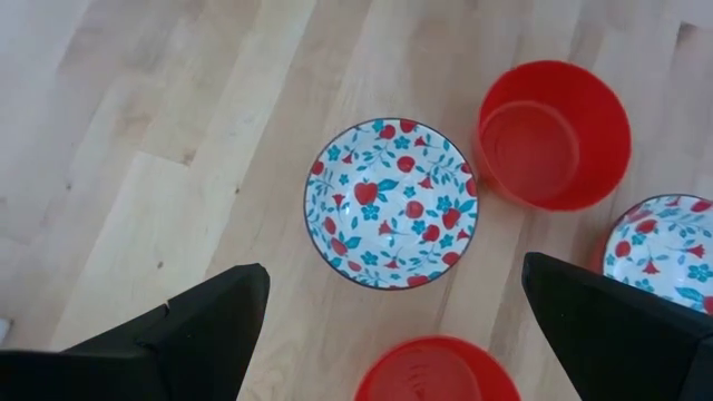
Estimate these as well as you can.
Quick one: in the image, is the red bowl at (x=553, y=135) right of the floral bowl at (x=392, y=198) or left of it?

right

The red bowl at (x=553, y=135) won't move. To reach it, does the floral bowl at (x=392, y=198) go up or down in the image?

up

Is the width of the floral bowl at (x=392, y=198) small enough for fingers that open to 0.2 m? Return a boolean.

true

